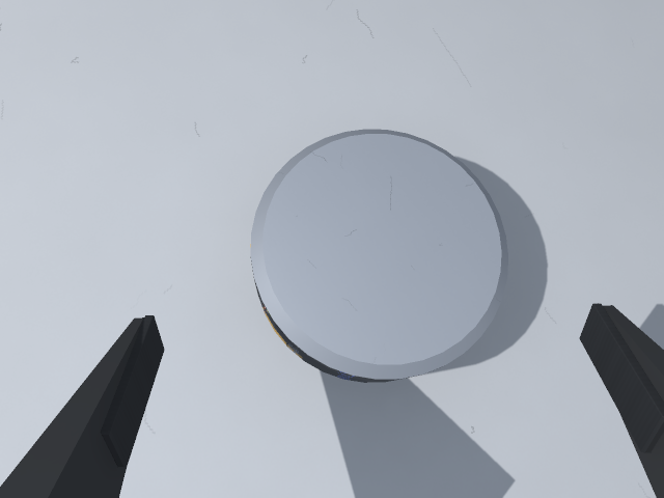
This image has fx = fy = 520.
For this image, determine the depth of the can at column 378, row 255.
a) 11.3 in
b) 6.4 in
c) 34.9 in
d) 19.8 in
b) 6.4 in
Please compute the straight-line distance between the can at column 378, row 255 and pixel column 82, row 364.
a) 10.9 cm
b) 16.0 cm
a) 10.9 cm
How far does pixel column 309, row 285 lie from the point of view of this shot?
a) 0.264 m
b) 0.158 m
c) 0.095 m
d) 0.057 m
b) 0.158 m
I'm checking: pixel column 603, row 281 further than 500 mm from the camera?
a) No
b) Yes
a) No
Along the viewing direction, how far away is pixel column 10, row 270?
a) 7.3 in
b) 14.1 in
a) 7.3 in
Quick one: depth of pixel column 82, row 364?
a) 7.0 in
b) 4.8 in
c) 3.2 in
a) 7.0 in
